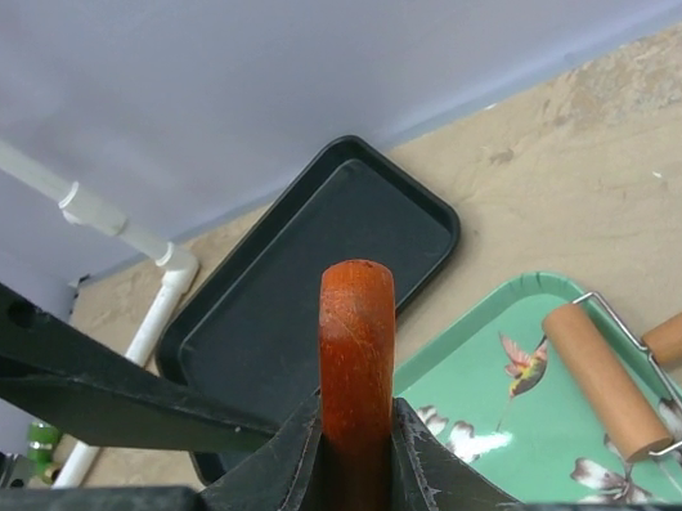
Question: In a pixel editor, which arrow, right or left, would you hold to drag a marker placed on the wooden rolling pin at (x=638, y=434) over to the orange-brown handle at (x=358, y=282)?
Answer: left

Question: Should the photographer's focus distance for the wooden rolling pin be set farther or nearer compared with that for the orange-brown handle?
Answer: farther

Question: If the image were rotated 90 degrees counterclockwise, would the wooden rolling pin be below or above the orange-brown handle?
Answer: above

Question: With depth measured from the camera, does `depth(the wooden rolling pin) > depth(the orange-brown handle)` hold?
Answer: yes

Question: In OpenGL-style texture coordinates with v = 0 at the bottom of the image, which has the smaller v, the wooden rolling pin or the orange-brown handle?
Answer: the wooden rolling pin

